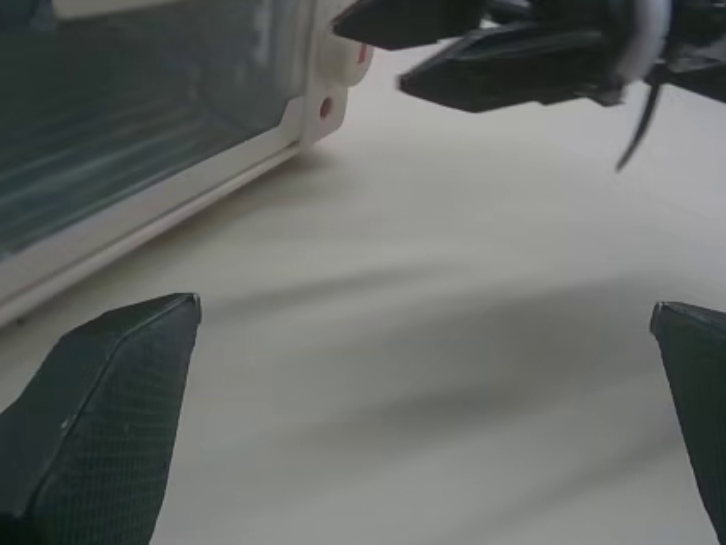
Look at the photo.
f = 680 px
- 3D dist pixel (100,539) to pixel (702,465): 0.072 m
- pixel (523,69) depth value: 0.244 m
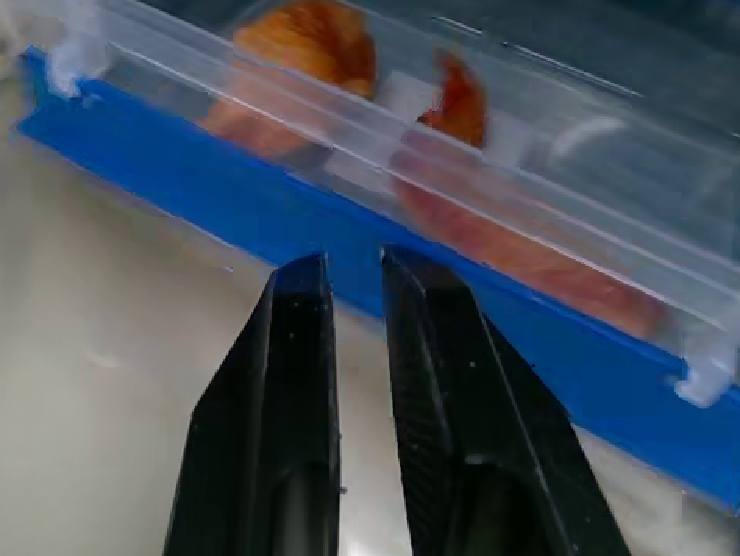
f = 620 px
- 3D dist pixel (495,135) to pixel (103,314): 0.145 m
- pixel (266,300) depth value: 0.077 m
